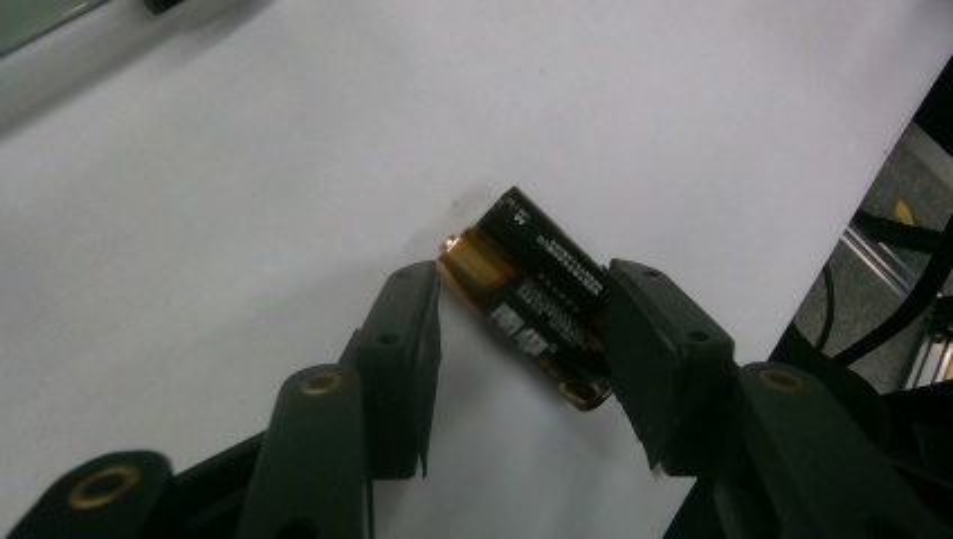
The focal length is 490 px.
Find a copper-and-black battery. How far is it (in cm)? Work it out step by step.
Pixel: (520, 272)
Opposite edges: (508, 339), (588, 256)
Apparent size = sqrt((588 - 508)^2 + (339 - 256)^2) = 115 px
True size: about 2.7 cm
Depth = focal length * true size / apparent size = 490 * 2.7 / 115 = 11.5 cm
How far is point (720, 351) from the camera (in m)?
0.069
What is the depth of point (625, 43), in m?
0.152
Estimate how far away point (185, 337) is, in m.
0.099
